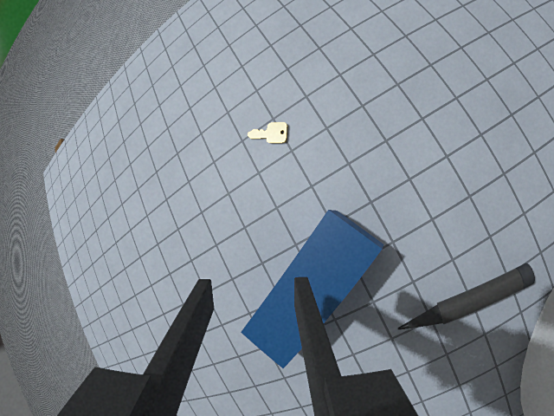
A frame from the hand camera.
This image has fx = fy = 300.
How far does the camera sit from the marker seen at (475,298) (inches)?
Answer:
I'd estimate 6.8 in.
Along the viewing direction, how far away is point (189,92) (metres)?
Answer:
The camera is 0.296 m from point (189,92).
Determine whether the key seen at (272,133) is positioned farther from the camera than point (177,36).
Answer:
No
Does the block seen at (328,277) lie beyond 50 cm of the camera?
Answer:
No
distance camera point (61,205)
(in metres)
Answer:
I'd estimate 0.402 m.
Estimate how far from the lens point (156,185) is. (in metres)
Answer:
0.309 m or so.
